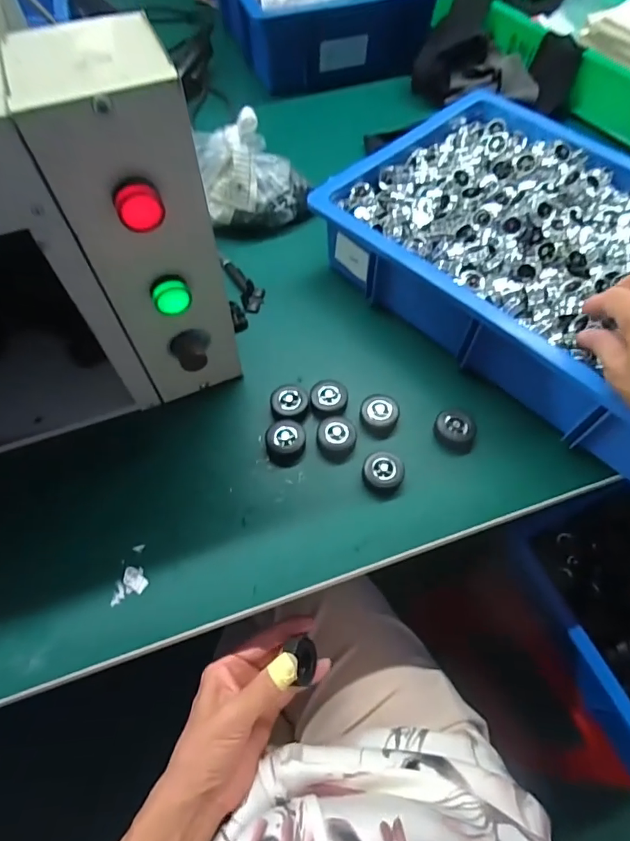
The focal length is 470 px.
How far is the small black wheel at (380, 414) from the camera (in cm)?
46.0
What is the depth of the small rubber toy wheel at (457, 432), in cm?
45.1
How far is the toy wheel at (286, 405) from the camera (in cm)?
46.5
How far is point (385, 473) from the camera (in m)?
0.420
